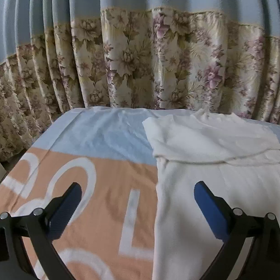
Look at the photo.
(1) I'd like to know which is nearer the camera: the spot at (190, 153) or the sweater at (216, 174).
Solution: sweater at (216, 174)
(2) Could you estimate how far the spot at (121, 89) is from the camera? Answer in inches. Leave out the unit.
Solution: 22.7
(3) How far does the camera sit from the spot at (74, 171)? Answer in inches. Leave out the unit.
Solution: 10.0
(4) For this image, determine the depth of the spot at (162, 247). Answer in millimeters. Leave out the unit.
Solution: 137
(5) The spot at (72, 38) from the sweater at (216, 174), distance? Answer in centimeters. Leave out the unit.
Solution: 71.7
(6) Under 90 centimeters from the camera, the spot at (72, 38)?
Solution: yes
